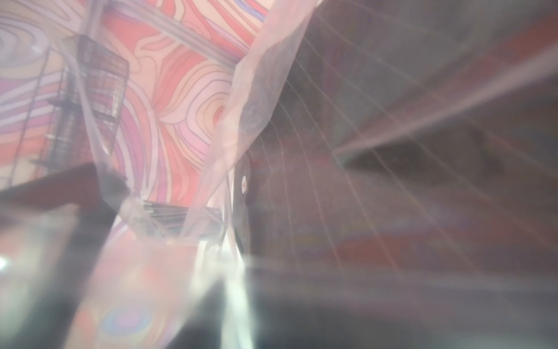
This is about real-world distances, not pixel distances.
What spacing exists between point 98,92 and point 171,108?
176 millimetres

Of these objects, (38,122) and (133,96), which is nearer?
(38,122)

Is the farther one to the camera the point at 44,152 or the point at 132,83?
the point at 132,83

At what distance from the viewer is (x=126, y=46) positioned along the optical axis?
55.3cm

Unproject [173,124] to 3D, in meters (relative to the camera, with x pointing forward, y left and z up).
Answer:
(0.629, 0.311, 0.150)

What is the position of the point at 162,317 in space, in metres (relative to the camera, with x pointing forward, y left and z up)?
(0.093, 0.051, -0.063)

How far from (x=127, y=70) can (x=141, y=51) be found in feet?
0.226

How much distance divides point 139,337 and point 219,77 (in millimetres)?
745

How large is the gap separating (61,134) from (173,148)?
0.253 metres

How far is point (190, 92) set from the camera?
654 millimetres

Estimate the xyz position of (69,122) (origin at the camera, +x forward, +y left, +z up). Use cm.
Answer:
(48.5, 49.7, 12.1)

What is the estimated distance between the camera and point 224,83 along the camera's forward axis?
0.718m

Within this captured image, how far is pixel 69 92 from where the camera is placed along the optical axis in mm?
486

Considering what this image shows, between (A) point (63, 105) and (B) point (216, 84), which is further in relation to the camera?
(B) point (216, 84)

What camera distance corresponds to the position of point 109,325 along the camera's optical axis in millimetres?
88

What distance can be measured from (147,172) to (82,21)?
0.385m

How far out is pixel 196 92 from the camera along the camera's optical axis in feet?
2.181

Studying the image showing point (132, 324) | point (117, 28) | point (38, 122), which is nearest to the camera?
point (132, 324)

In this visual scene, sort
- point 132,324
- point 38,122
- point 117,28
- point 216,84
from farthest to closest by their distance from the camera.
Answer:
point 216,84 > point 117,28 > point 38,122 > point 132,324

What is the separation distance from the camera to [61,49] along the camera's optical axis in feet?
1.565

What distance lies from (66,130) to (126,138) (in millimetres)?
120

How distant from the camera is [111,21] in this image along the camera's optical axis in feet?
1.746

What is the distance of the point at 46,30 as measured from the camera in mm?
461
